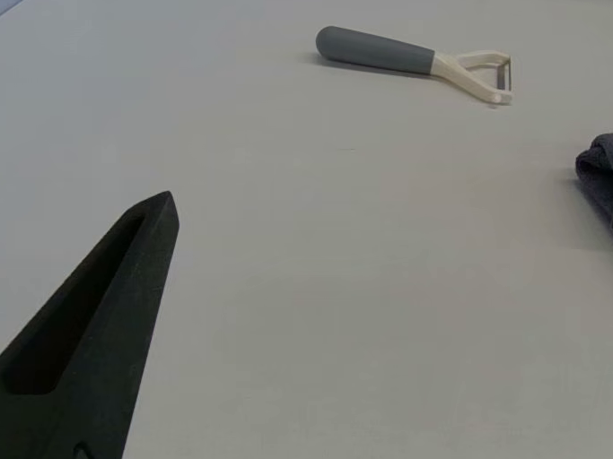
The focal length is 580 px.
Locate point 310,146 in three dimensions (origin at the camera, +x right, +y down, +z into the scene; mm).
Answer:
(3, -48, 338)

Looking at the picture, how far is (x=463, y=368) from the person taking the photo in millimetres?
219

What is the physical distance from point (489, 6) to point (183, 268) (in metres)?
0.419

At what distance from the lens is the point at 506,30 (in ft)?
1.602

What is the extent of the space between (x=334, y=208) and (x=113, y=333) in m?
0.211

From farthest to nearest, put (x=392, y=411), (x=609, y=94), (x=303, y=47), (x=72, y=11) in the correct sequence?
(x=72, y=11), (x=303, y=47), (x=609, y=94), (x=392, y=411)

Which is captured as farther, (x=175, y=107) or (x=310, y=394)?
(x=175, y=107)

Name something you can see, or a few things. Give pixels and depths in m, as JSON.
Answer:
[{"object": "peeler", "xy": [410, 64], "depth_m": 0.406}]

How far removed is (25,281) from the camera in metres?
0.255

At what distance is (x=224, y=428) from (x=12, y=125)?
241mm

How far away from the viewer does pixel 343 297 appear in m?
0.248

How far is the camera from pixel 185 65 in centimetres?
41.6

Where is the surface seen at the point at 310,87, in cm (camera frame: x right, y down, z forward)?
(0.4, -9.6, 39.4)

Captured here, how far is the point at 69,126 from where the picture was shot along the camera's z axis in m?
0.351

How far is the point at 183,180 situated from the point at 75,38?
0.210 m

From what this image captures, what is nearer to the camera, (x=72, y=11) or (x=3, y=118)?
(x=3, y=118)

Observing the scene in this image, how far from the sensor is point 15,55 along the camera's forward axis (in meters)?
0.421

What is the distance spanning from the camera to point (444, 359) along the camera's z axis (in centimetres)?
22.3
